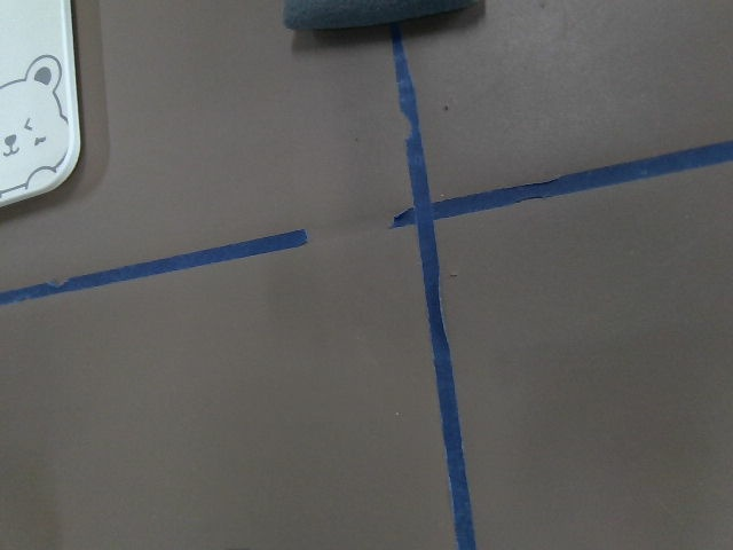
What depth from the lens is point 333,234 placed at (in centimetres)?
31.5

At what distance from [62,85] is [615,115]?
377 mm

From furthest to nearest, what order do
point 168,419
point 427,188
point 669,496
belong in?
point 168,419, point 427,188, point 669,496

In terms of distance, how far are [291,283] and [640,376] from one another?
0.640 ft

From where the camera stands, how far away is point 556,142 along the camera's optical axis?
0.923 feet

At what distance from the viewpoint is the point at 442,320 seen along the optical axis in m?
0.291

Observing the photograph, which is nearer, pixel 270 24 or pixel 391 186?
pixel 391 186

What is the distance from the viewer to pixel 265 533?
0.310 meters

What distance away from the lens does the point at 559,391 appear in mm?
269

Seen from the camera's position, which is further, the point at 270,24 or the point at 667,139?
the point at 270,24

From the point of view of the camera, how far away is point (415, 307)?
11.65 inches

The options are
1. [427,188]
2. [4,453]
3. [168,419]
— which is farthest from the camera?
[4,453]

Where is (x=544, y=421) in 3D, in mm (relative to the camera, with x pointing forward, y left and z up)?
(269, -90, -75)

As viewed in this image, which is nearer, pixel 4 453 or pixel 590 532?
pixel 590 532

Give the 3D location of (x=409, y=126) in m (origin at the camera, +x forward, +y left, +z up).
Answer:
(0.307, -0.024, 0.085)

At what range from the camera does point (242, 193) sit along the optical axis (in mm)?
337

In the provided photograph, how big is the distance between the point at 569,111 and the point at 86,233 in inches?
12.77

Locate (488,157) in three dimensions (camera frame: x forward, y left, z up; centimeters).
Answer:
(29.2, -6.6, 6.4)

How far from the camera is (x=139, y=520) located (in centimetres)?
33.7

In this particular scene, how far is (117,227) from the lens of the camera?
36.5 centimetres

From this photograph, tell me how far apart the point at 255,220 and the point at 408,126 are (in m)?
0.110

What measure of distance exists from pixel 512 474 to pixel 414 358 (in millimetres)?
78

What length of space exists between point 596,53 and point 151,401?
33.4 centimetres
